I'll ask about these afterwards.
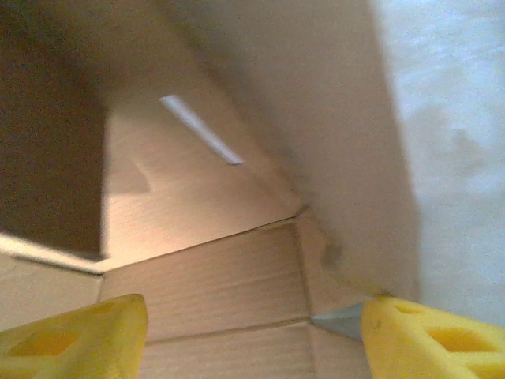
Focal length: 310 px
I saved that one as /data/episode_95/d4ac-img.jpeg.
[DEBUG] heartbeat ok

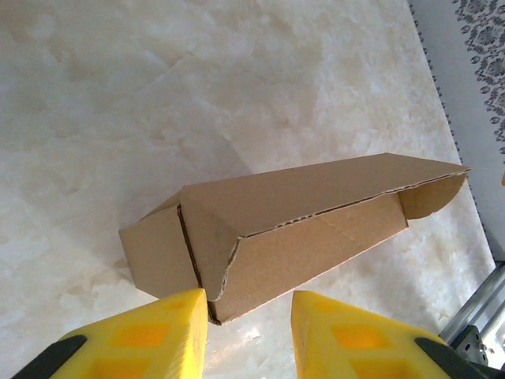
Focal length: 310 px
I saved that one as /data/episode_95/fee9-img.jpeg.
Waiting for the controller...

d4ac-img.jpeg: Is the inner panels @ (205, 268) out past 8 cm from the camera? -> yes
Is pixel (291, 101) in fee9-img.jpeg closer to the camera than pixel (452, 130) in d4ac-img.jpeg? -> no
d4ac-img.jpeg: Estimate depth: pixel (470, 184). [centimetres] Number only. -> 12.7
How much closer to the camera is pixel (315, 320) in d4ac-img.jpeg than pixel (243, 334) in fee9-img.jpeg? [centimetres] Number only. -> 15.8
